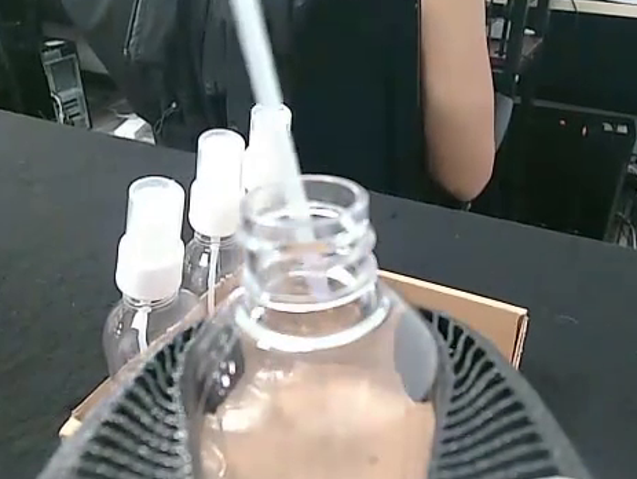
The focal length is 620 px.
Out of pixel 319,79 and pixel 119,409, the one further from the camera is pixel 319,79.
In this image, the depth of pixel 174,406 is roughly 99 millimeters.
In this image, the depth of pixel 333,134 is roughly 713 millimeters.
Comparing pixel 568,238 with pixel 358,87, the object at greater depth is pixel 358,87.
The distance between the lens and pixel 494,445 is 88 millimeters.
The distance of pixel 358,87 from pixel 119,409 is about 622 millimeters.
